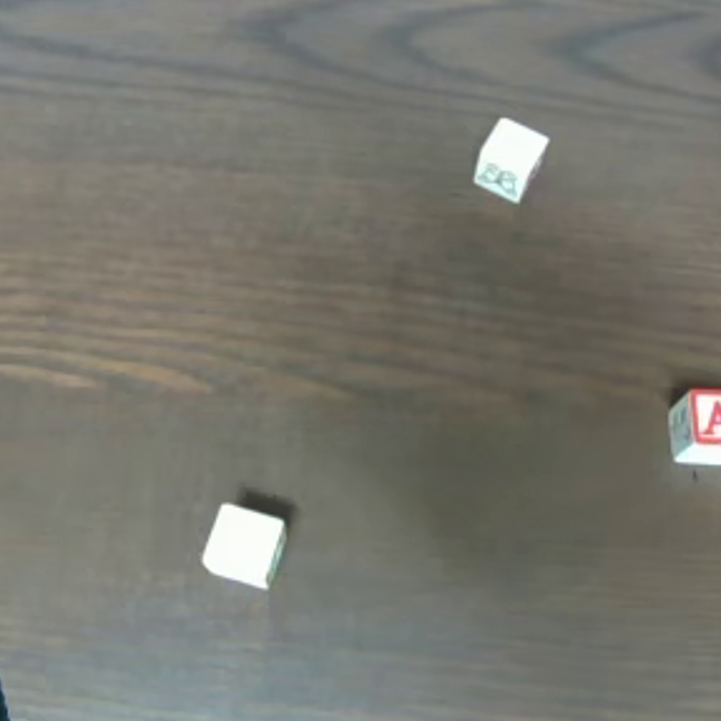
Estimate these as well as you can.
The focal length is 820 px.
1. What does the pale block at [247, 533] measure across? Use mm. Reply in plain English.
The pale block at [247, 533] is approximately 33 mm in width.
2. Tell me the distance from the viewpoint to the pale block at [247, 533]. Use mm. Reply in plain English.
Relative to the camera, the pale block at [247, 533] sits at a depth of 383 mm.
